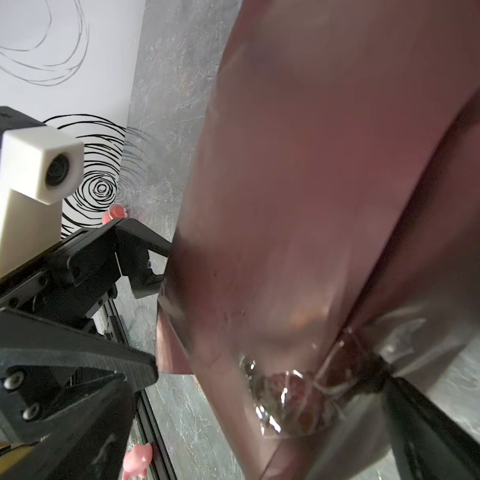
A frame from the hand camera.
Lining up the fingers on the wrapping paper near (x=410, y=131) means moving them 35 millimetres right and 81 millimetres up.
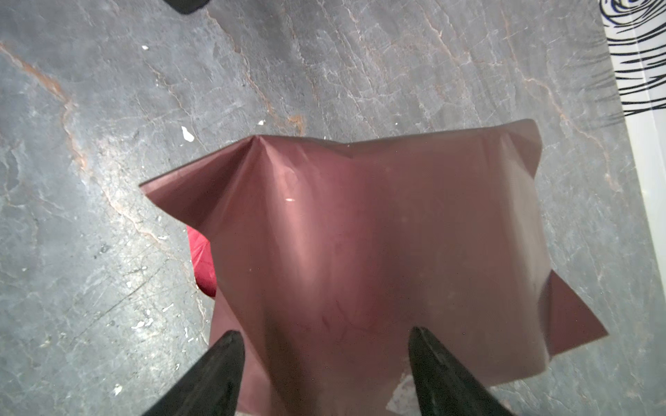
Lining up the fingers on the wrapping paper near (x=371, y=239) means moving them 21 millimetres right and 26 millimetres up.
